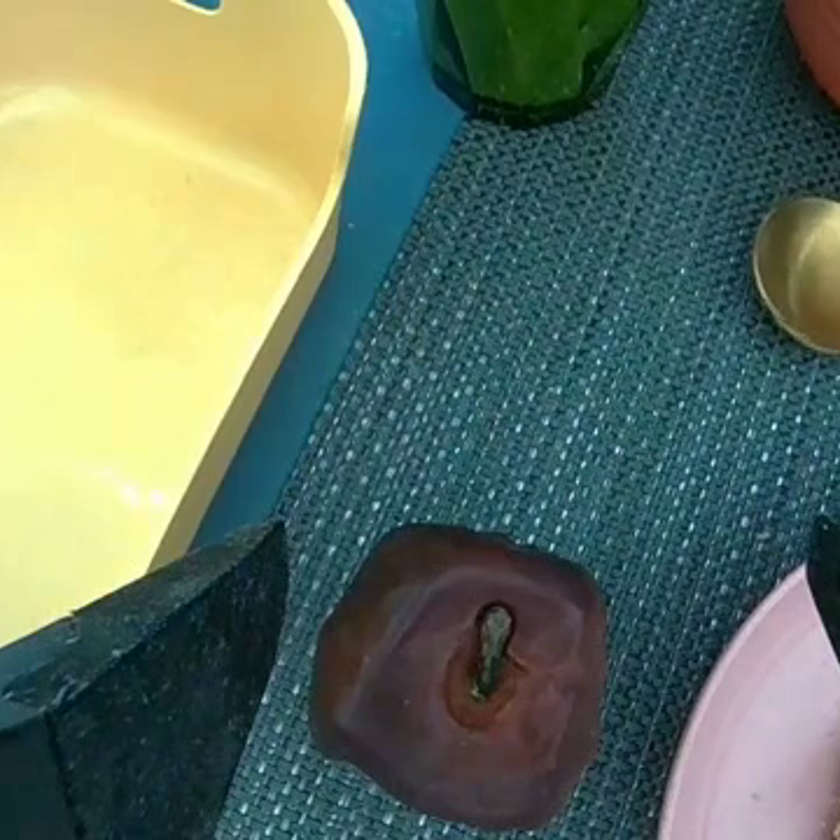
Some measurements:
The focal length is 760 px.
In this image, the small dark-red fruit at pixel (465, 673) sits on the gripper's left.
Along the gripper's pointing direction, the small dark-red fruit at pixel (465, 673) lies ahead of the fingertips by 1.9 cm.
